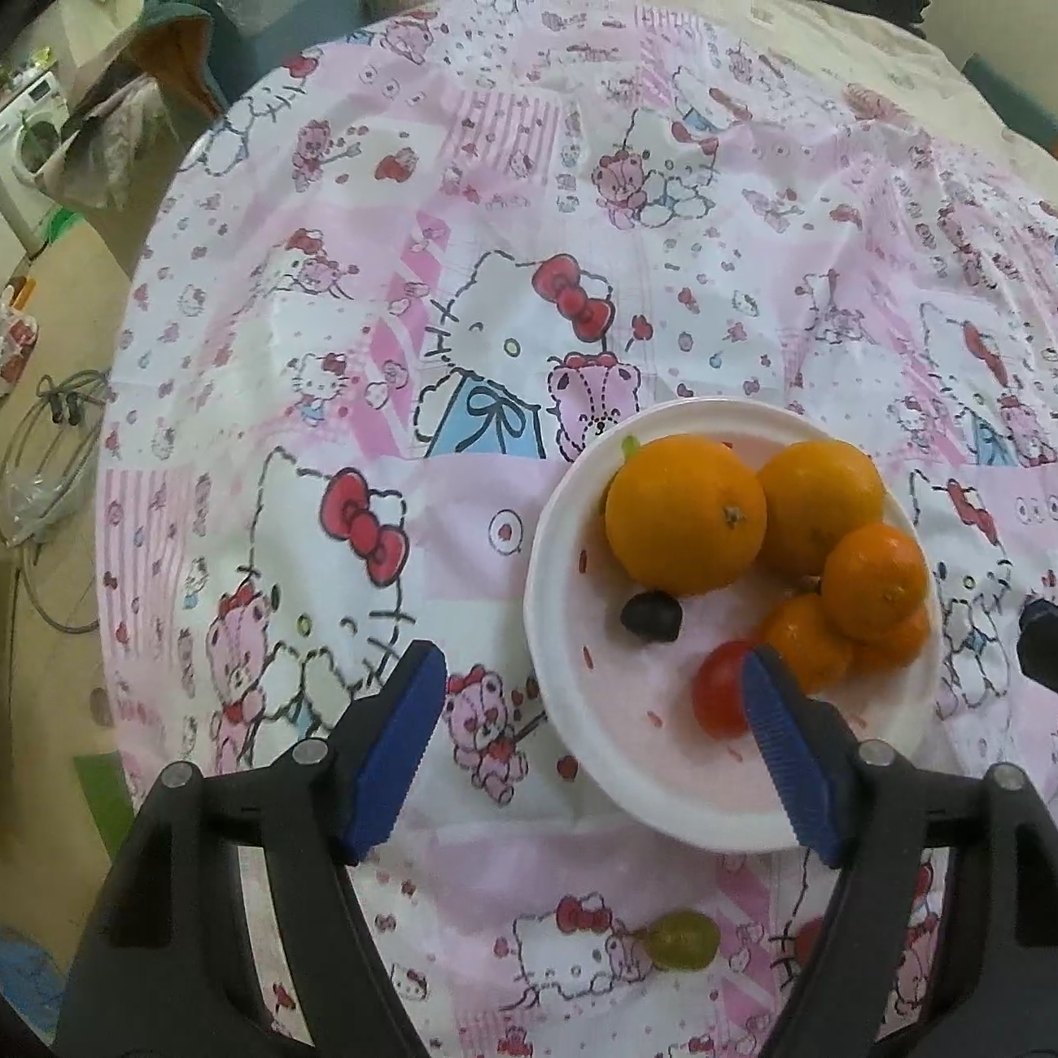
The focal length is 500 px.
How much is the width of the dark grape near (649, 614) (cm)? 2.4 centimeters.
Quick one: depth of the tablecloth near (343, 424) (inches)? 7.5 inches.
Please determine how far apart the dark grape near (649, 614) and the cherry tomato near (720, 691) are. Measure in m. 0.040 meters.
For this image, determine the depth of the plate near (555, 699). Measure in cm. 16.1 centimeters.
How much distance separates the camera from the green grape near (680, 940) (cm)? 14.4 centimeters.
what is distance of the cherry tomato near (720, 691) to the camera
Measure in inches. 7.0 inches.
